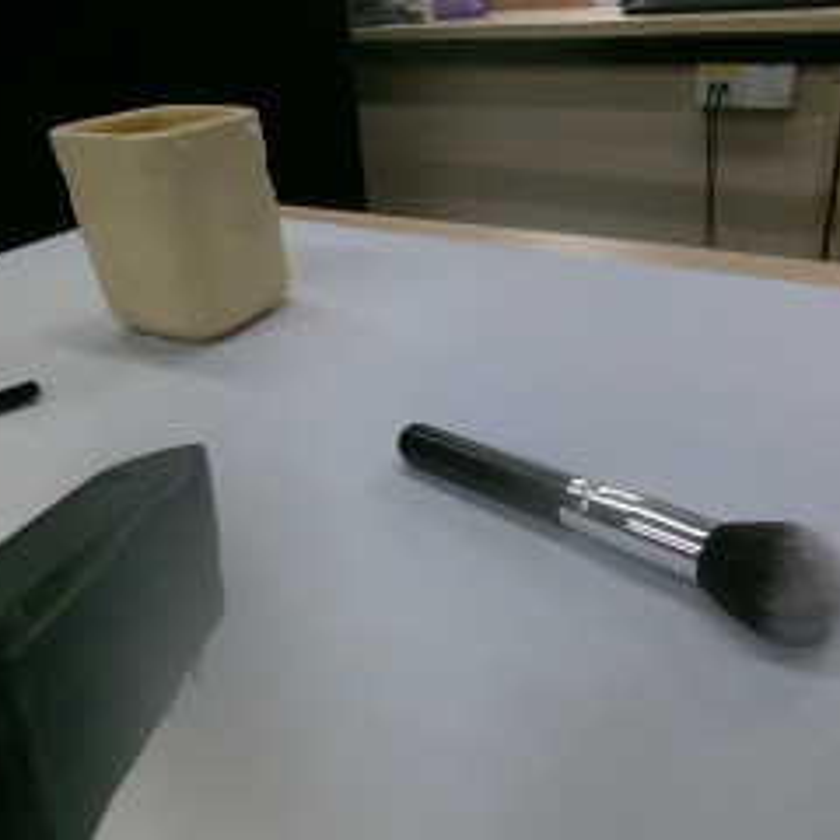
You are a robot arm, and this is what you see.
After a horizontal mirror of the image, is the cream square cup found to the right or left of the shiny metal ferrule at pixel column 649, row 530? Right
If this image were a map with north pointing down, which of the cream square cup or the shiny metal ferrule would lie further north? The shiny metal ferrule
Putting the shiny metal ferrule into the spot the cream square cup currently occupies means moving it which way in the image, right or left? Left
At the same range, which of the shiny metal ferrule or the cream square cup would return more points to a depth camera? The cream square cup
Would someone be mistaken to describe the cream square cup as bigger than the shiny metal ferrule? No
Stretching a string straight from the camera to each, which of the cream square cup or the shiny metal ferrule needs less string? The shiny metal ferrule
